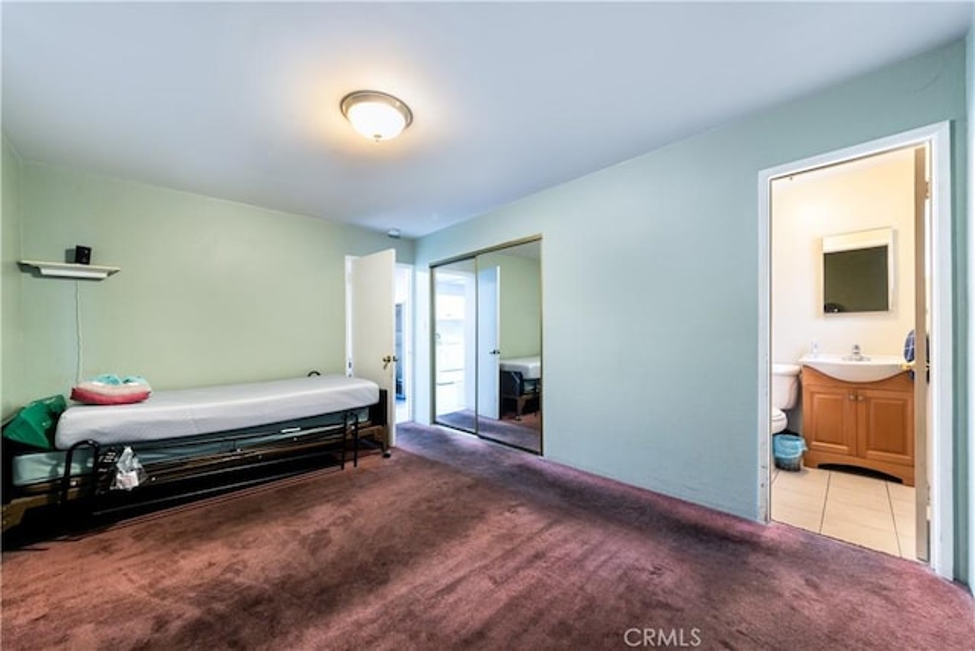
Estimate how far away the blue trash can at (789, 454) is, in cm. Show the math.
Opposite edges: (789, 433), (789, 471)
Real span ≈ 32.5 cm
Apparent span = 471 - 433 = 38 px
Focal length ≈ 370 px
Depth = focal length * real span / apparent span = 370 * 32.5 / 38 = 316.4 cm
